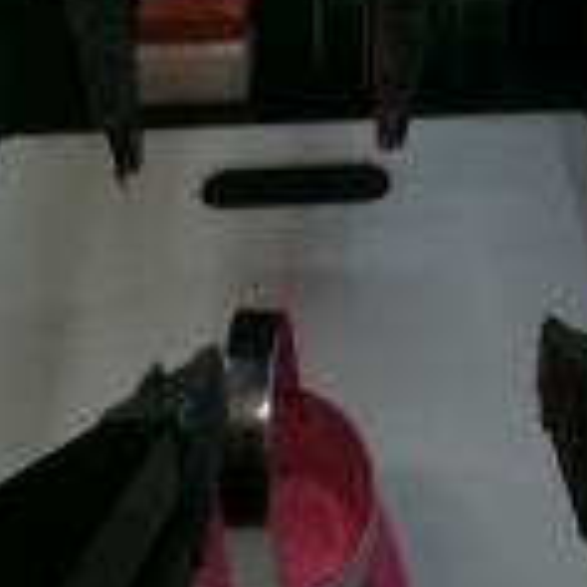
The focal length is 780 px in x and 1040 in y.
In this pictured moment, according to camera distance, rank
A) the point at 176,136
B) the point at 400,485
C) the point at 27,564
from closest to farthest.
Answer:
the point at 27,564
the point at 400,485
the point at 176,136

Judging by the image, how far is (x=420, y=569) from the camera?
0.245m

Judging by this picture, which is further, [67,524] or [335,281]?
[335,281]

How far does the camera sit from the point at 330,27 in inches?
14.95

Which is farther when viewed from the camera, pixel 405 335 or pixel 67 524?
pixel 405 335

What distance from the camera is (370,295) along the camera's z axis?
31.1 cm

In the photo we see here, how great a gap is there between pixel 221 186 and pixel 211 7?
8.0 cm

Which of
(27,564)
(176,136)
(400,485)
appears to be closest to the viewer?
(27,564)

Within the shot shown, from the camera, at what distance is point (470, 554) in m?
0.247

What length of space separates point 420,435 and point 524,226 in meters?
0.096

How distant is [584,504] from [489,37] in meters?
0.275

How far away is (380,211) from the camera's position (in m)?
0.338

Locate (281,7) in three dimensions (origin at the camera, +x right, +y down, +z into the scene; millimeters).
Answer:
(-7, -121, 439)

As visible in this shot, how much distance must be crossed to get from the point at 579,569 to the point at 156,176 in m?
0.223

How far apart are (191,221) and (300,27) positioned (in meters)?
0.128

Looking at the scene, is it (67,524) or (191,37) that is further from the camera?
(191,37)

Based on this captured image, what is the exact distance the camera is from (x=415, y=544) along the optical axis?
0.820ft

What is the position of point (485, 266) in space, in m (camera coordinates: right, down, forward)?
(0.079, -0.009, 0.317)

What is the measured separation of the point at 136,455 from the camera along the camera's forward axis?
10.3 cm

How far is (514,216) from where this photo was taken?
332 millimetres

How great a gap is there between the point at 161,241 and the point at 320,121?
0.092 m

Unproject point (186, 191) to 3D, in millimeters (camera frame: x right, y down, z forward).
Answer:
(-48, -35, 355)

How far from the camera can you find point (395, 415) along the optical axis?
0.913 feet
